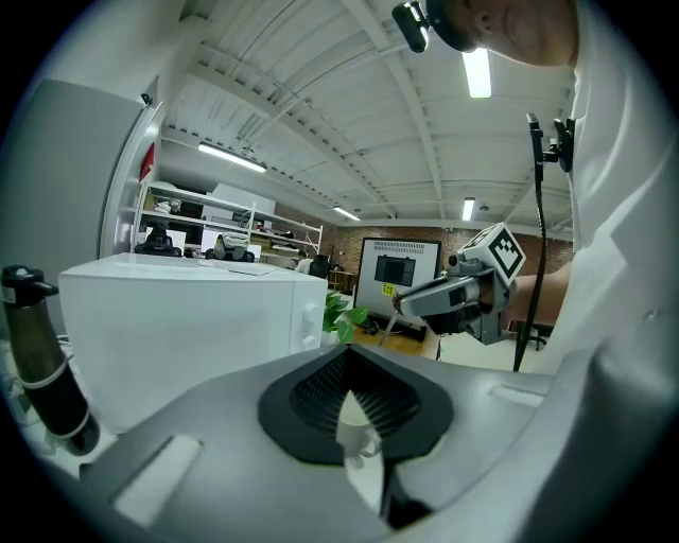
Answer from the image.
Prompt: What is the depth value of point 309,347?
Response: 33 centimetres

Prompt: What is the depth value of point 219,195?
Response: 316 centimetres

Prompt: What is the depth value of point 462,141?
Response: 154 centimetres

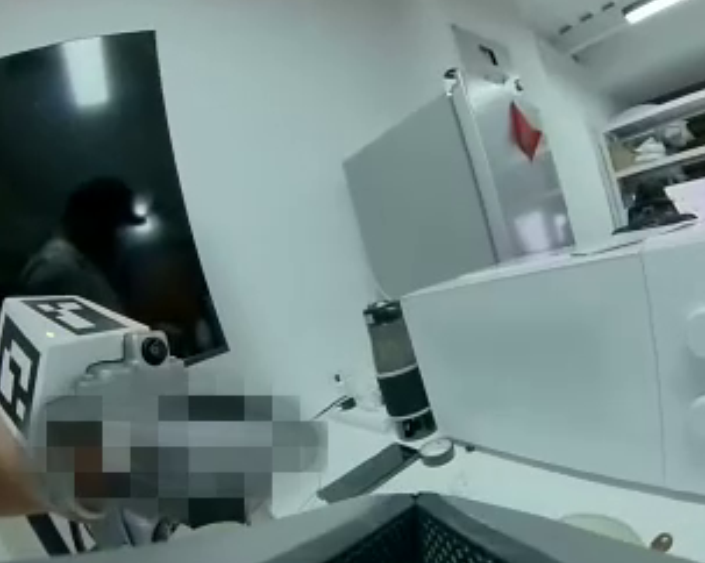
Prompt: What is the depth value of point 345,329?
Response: 121 centimetres

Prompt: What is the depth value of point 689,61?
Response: 230 centimetres

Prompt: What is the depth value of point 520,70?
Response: 176 centimetres

